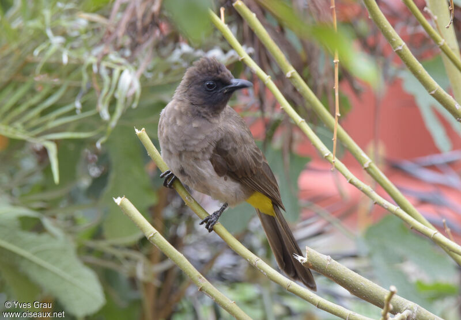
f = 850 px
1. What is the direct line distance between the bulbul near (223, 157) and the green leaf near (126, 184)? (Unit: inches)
approximately 3.4 in
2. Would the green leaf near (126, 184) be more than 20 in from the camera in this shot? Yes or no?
yes
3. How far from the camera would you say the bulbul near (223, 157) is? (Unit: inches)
approximately 22.6 in
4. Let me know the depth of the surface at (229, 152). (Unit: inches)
approximately 22.5 in
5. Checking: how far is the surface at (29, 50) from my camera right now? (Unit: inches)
approximately 22.6 in
